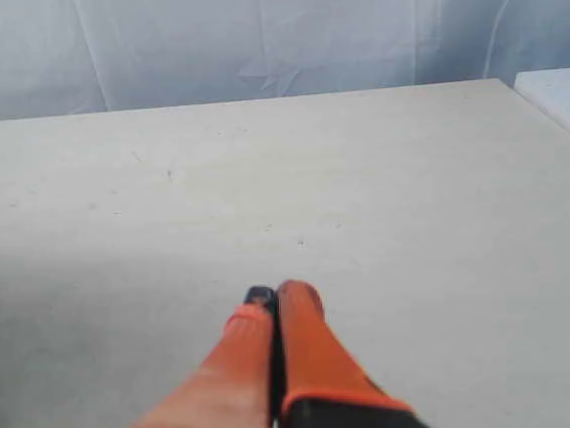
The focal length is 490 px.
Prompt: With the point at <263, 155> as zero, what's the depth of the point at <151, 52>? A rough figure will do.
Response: about 131 mm

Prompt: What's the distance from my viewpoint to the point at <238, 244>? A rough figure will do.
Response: about 421 mm

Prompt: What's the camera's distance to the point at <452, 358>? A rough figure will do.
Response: about 326 mm

